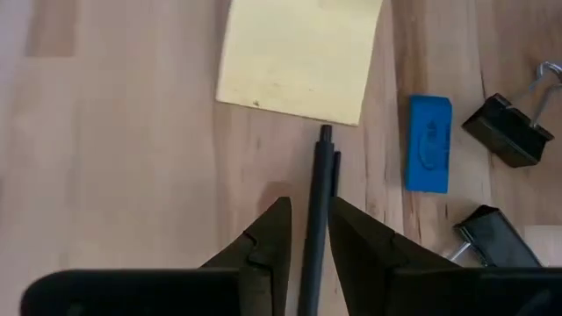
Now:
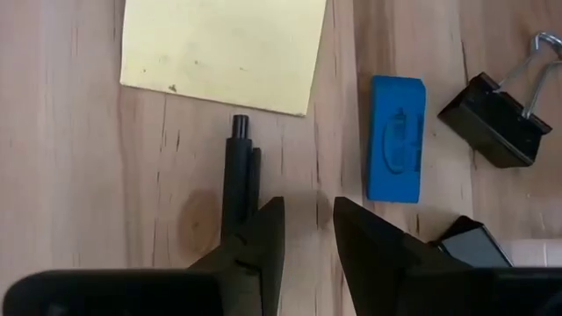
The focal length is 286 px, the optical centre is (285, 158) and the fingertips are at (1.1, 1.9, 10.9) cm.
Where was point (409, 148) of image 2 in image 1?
[439, 151]
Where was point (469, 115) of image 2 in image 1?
[487, 126]
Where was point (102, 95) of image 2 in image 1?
[201, 109]
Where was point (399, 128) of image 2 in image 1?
[431, 135]
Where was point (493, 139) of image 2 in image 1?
[507, 144]
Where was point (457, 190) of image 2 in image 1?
[479, 183]
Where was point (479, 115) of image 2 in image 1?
[494, 126]
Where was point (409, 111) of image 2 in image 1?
[439, 123]
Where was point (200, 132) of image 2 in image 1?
[276, 138]
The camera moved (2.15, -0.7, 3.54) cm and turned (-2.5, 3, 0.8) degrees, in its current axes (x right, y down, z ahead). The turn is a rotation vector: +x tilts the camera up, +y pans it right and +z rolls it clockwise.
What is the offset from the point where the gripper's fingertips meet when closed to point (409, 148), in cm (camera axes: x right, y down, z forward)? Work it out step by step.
Match in image 1: (439, 151)
Lens distortion: small, but the parallax is too slight for a reliable depth
Depth ~ 10.8 cm
Right of the camera = (x - centre x) * depth / focal length = (409 - 285) * 10.8 / 286 = 4.7 cm
Down from the camera = (y - centre y) * depth / focal length = (148 - 158) * 10.8 / 286 = -0.4 cm
From the fingertips = (right, down, depth) - fingertips = (4.7, -0.4, 10.8) - (1.1, 1.9, 10.9) = (3.6, -2.3, -0.1) cm
Would the fingertips close on that exact spot? no
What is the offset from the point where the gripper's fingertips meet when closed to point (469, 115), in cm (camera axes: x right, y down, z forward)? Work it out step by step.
Match in image 1: (487, 126)
Lens distortion: small
Without the rotation = (487, 126) rotated by (2.5, -3, -0.8) degrees = (466, 112)
Disparity in x = 466 - 469 = -3 px, too small to triangulate
Depth ~ 10.4 cm
Right of the camera = (x - centre x) * depth / focal length = (469 - 285) * 10.4 / 286 = 6.7 cm
Down from the camera = (y - centre y) * depth / focal length = (115 - 158) * 10.4 / 286 = -1.6 cm
From the fingertips = (right, down, depth) - fingertips = (6.7, -1.6, 10.4) - (1.1, 1.9, 10.9) = (5.6, -3.5, -0.5) cm
Would the fingertips close on that exact spot? no
